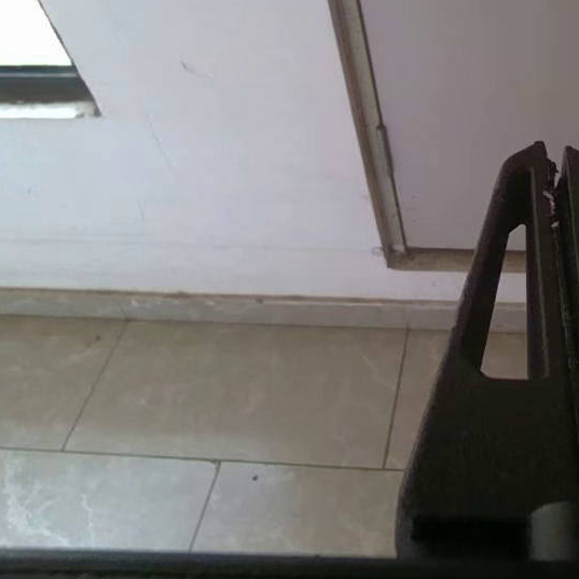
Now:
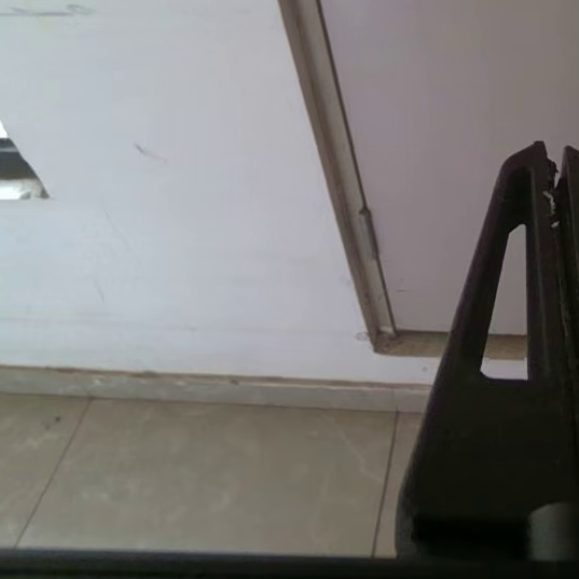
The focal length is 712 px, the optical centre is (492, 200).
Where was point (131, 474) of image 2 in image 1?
[166, 383]
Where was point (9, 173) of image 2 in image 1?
[67, 96]
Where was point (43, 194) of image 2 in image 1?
[96, 113]
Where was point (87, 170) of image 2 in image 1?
[137, 89]
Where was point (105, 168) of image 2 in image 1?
[153, 87]
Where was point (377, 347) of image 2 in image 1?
[390, 263]
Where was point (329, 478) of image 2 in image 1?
[346, 384]
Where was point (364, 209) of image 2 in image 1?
[381, 125]
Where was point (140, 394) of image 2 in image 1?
[173, 315]
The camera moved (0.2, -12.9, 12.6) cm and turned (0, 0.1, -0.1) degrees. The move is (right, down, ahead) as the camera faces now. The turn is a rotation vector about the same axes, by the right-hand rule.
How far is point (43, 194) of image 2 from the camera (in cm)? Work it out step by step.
Match in image 1: (96, 113)
Lens distortion: small
Without the rotation = (96, 113) rotated by (0, -0.1, 0.1) degrees = (95, 112)
Parallax in y = 112 - 194 = -82 px
Pixels from centre = 112 - 200 = -88 px
Depth = (focal length · move down - pixels from centre · move ahead) / parallax = (712 · (-12.9) - (-88) · 12.6) / (-82) = (-9184.8 - (-1108.8)) / (-82) = -8076 / (-82) = 98.5 cm
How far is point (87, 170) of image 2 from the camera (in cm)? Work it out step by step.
Match in image 1: (137, 89)
Lens distortion: small
Without the rotation = (137, 89) rotated by (0, -0.1, 0.1) degrees = (136, 88)
Parallax in y = 88 - 170 = -82 px
Pixels from centre = 88 - 200 = -112 px
Depth = (focal length · move down - pixels from centre · move ahead) / parallax = (712 · (-12.9) - (-112) · 12.6) / (-82) = (-9184.8 - (-1411.2)) / (-82) = -7773.6 / (-82) = 94.8 cm
